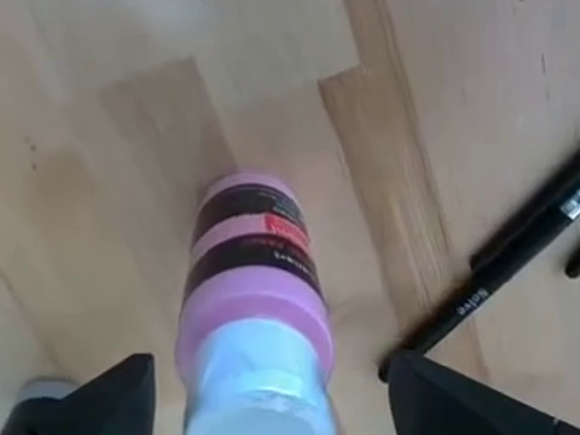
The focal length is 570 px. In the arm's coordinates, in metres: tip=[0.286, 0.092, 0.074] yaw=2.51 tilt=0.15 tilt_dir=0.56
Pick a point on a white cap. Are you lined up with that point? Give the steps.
White cap: at (260, 425)
Going straight down, the gripper lands at: (287, 379)
Offset right in the image: about -0.005 m
Offset up in the image: about 0.005 m, ignoring height (the point only appears below the landing spot because of the viewpoint)
Image right, in the arm's axes = (cos(yaw), sin(yaw)) = (cos(2.51), sin(2.51)) = (-0.807, 0.590)
Image up, in the arm's axes = (-sin(yaw), cos(yaw)) = (-0.590, -0.807)
Move = offset right * image right + offset up * image up = -0.005 * (-0.807, 0.590) + 0.005 * (-0.590, -0.807) = (0.001, -0.007) m
Goal = tip + move = (0.286, 0.092) + (0.001, -0.007) = (0.287, 0.085) m
Length of the move = sqrt(0.001^2 + (-0.007)^2) = 0.007 m
Lined up (within 0.02 m)? 0.007 < 0.02, so yes
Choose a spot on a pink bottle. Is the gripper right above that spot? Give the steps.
Pink bottle: at (257, 357)
Going straight down, the gripper lands at: (287, 379)
Offset right in the image: about -0.006 m
Offset up in the image: about 0.012 m
Image right, in the arm's axes = (cos(yaw), sin(yaw)) = (cos(2.51), sin(2.51)) = (-0.807, 0.590)
Image up, in the arm's axes = (-sin(yaw), cos(yaw)) = (-0.590, -0.807)
Move = offset right * image right + offset up * image up = -0.006 * (-0.807, 0.590) + 0.012 * (-0.590, -0.807) = (-0.002, -0.013) m
Goal = tip + move = (0.286, 0.092) + (-0.002, -0.013) = (0.284, 0.079) m
Length of the move = sqrt((-0.002)^2 + (-0.013)^2) = 0.013 m
Lined up (within 0.02 m)? 0.013 < 0.02, so yes
